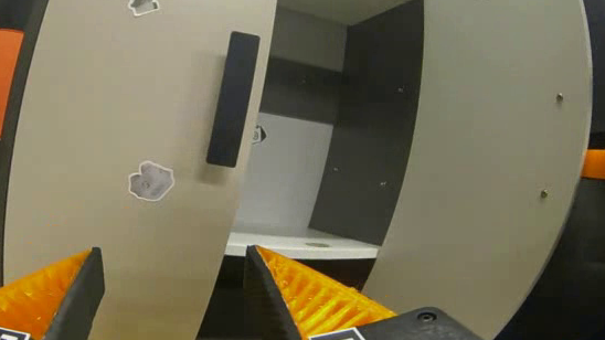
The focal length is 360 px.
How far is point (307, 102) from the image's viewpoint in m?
0.69

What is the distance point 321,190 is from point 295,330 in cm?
64.5

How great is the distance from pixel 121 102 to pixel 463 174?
386 mm

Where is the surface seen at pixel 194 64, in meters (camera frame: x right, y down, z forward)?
(-0.103, -0.116, 0.317)

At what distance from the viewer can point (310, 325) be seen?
99mm

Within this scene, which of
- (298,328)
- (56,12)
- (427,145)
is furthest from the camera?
(427,145)

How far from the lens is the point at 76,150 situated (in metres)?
0.29

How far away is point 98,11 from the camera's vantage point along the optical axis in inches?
10.44

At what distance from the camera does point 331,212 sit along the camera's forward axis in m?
0.69

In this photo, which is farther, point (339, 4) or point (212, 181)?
point (339, 4)

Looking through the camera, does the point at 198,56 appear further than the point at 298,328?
Yes

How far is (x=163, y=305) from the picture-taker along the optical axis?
36.6 centimetres

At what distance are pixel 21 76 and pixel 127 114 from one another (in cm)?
11.8

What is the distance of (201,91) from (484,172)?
1.066 ft

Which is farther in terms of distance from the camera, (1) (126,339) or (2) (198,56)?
(1) (126,339)

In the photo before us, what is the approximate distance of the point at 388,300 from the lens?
1.542 ft

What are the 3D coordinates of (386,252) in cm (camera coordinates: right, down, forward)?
(12.7, 13.6, 49.4)

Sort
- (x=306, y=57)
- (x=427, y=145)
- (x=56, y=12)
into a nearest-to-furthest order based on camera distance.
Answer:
(x=56, y=12), (x=427, y=145), (x=306, y=57)

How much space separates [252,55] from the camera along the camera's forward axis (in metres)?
0.31

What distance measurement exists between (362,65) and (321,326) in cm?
60.3

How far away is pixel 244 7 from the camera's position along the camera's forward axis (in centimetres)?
32.6

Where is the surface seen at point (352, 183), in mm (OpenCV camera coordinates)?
(91, 30, 635)

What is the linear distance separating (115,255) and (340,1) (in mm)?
548
